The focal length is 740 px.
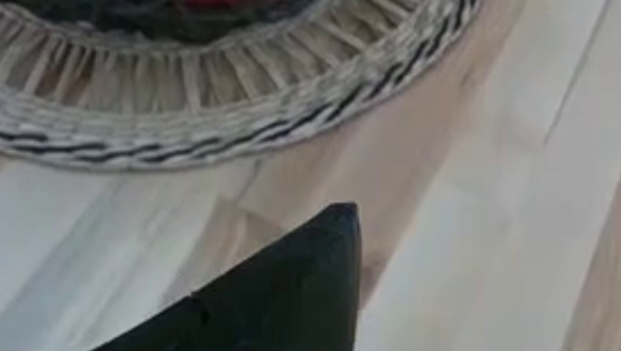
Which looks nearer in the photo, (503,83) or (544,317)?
(544,317)

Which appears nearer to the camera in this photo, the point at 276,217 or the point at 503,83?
the point at 276,217

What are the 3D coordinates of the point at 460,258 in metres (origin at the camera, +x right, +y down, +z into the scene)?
(0.071, 0.039, 0.345)

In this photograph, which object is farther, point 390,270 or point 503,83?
point 503,83

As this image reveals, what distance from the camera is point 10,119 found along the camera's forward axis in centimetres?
37.4

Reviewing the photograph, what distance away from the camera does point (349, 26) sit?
41.0 cm

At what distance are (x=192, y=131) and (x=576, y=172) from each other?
194 millimetres

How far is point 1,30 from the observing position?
400mm

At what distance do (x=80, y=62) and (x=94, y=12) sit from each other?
46 millimetres

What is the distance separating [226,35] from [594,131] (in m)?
0.203

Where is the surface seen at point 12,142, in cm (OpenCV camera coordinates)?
(-13.3, -1.6, 36.9)

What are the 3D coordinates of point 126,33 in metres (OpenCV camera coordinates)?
(-0.091, -0.073, 0.393)

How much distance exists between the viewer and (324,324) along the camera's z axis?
0.089m

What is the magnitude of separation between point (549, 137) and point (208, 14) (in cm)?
18.3

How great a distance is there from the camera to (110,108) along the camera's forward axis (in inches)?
15.03

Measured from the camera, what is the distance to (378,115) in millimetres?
384

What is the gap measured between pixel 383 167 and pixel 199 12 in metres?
0.113

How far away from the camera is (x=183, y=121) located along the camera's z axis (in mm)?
376

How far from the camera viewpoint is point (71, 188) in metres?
0.363

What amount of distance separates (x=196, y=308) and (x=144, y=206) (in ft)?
0.948

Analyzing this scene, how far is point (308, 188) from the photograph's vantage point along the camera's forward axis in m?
0.364
